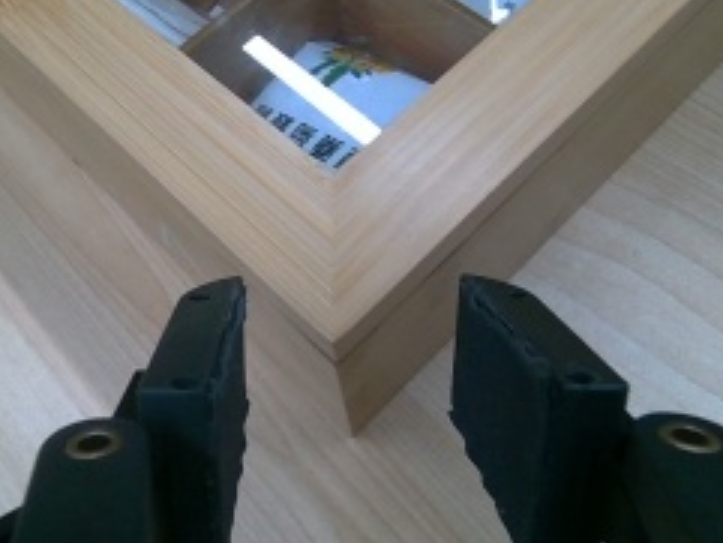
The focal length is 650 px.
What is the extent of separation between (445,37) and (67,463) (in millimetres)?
136

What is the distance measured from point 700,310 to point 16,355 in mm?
210

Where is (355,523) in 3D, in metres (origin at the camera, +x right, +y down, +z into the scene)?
(-0.002, 0.069, 0.178)

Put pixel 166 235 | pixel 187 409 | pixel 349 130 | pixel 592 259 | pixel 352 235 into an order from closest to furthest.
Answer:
pixel 187 409 < pixel 352 235 < pixel 349 130 < pixel 166 235 < pixel 592 259

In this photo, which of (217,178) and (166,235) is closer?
(217,178)

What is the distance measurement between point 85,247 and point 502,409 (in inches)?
6.84

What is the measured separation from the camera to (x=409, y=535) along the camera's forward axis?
0.579 ft

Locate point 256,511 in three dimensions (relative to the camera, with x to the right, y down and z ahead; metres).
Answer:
(-0.030, 0.067, 0.180)

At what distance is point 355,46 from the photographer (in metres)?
0.184

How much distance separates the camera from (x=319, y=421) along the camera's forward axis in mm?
189

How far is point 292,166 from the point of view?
12.2 cm

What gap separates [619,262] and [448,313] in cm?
7.3

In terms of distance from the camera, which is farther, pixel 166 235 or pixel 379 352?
pixel 166 235

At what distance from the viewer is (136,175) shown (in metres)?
0.138

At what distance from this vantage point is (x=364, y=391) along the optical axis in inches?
5.96

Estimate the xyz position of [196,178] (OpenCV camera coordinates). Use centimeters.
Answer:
(-3.1, -1.8, 12.2)

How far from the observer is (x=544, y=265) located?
0.680 feet

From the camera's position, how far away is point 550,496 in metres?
0.076

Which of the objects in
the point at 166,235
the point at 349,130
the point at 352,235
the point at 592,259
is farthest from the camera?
the point at 592,259

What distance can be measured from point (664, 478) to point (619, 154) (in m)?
0.156

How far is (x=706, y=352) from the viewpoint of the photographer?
19.5 cm

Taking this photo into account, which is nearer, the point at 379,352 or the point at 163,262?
the point at 379,352

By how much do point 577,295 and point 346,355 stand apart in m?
0.109
